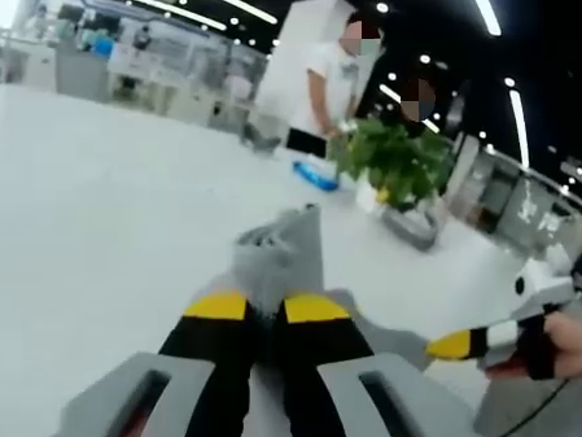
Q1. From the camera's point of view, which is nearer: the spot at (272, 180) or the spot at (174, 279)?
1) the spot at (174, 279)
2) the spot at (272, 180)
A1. 1) the spot at (174, 279)

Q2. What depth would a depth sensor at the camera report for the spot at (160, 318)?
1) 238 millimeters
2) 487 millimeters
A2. 1) 238 millimeters

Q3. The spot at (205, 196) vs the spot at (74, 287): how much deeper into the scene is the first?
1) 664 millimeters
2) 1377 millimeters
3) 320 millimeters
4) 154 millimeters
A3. 3) 320 millimeters

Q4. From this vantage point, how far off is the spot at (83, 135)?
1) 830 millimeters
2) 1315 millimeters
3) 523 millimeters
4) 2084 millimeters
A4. 3) 523 millimeters

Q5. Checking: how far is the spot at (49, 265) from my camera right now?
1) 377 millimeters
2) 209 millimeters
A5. 2) 209 millimeters

